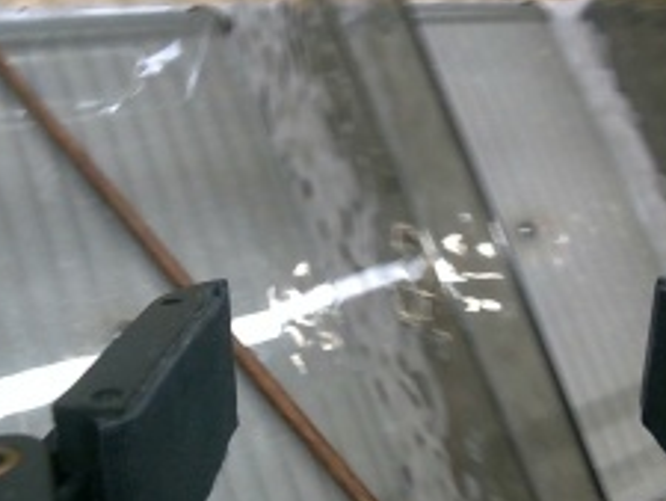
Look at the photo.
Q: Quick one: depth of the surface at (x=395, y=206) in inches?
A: 7.5 inches
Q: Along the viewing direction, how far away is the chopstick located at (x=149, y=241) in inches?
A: 9.1 inches
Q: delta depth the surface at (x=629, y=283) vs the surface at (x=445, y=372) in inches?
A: 4.4 inches
